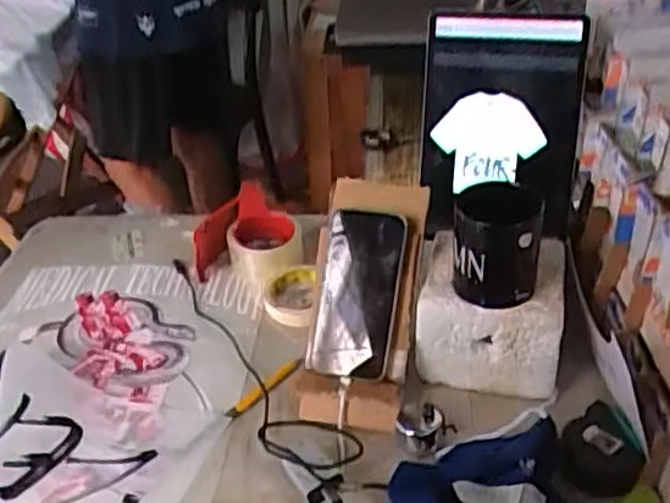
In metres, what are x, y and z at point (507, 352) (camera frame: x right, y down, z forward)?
(0.172, 0.101, 0.760)

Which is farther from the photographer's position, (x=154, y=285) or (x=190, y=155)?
(x=190, y=155)

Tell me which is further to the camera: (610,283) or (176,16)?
(176,16)

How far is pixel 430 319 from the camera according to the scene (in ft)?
2.536

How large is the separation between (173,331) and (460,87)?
444 mm

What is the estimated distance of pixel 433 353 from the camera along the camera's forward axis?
786 mm

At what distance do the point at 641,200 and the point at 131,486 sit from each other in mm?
545

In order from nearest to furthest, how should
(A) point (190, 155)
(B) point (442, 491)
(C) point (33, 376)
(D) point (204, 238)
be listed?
(B) point (442, 491)
(C) point (33, 376)
(D) point (204, 238)
(A) point (190, 155)

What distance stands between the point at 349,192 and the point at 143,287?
13.88 inches

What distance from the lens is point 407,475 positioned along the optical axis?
27.16 inches

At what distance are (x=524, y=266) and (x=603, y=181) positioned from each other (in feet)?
0.415

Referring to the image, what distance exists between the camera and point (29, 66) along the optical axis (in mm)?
1662

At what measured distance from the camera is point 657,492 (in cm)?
67.1

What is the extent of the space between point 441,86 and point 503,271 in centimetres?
24.8

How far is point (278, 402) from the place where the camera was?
2.645 ft

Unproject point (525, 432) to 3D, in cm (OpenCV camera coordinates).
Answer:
(17.3, 16.5, 69.1)

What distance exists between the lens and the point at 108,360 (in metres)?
0.888

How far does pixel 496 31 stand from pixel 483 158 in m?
0.136

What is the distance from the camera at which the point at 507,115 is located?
81.7 centimetres

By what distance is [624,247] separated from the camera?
762 millimetres

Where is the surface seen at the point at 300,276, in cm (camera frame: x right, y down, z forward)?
(-4.4, 3.3, 98.8)

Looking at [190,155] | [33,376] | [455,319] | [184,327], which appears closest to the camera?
[455,319]
